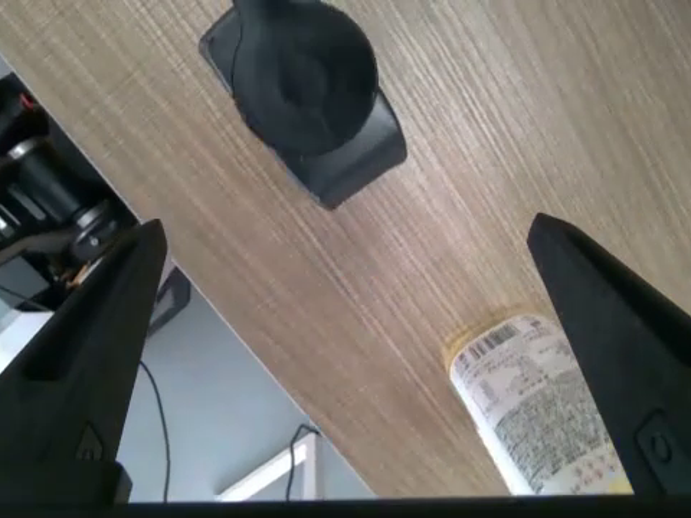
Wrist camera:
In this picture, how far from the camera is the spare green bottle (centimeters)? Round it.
Spare green bottle not visible
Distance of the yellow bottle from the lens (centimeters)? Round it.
Approximately 18 centimetres
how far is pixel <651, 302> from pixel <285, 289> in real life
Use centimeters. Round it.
Approximately 18 centimetres
